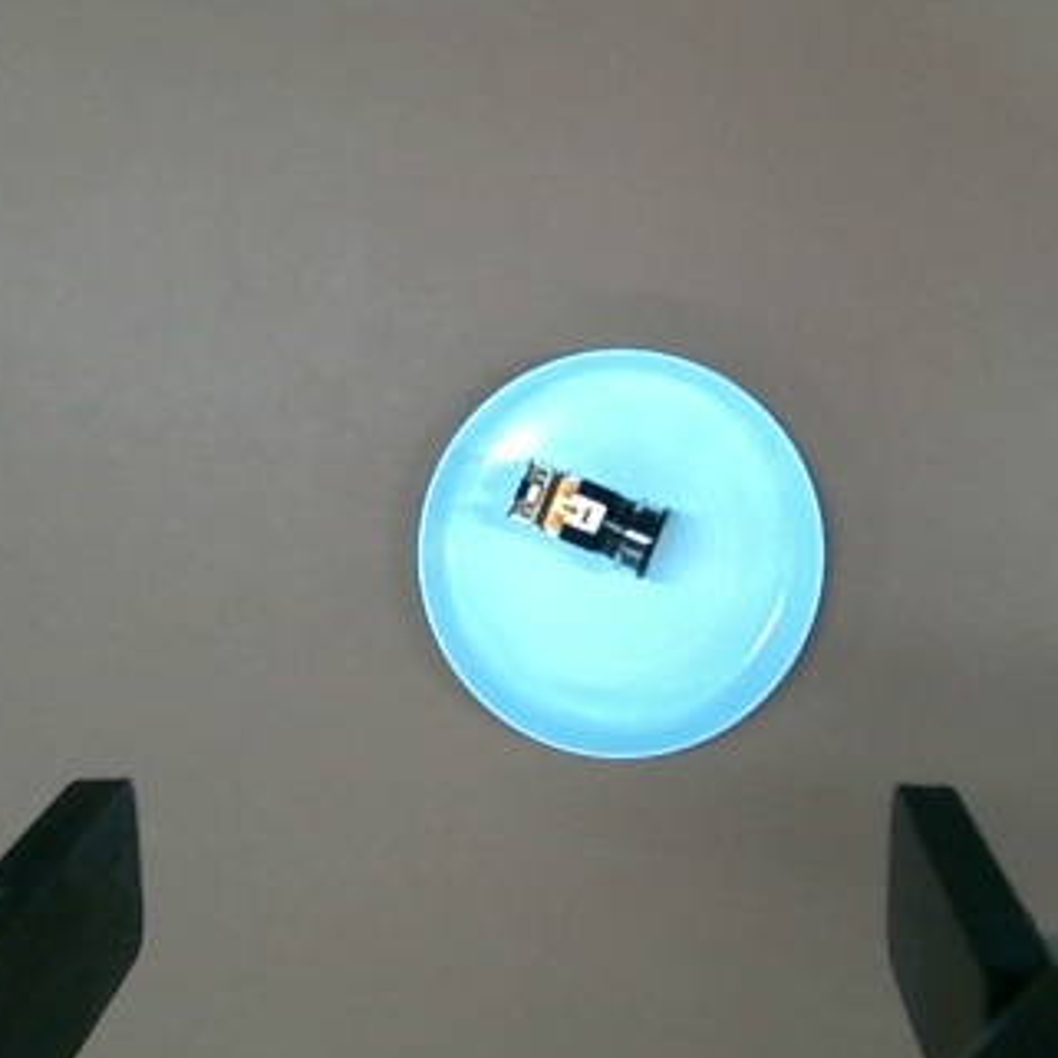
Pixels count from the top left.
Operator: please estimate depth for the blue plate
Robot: 59.3 cm
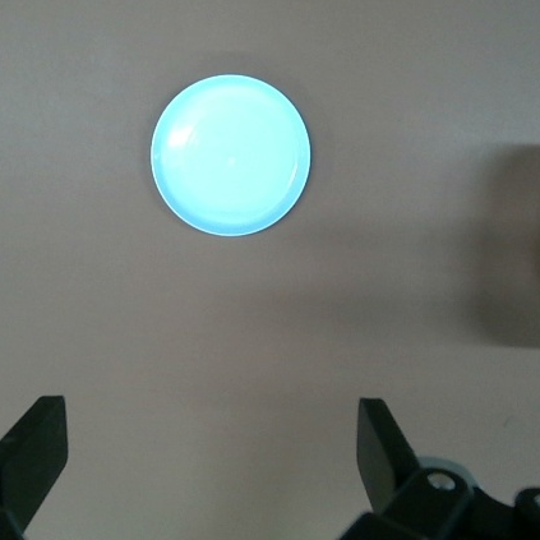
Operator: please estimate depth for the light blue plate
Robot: 58.5 cm
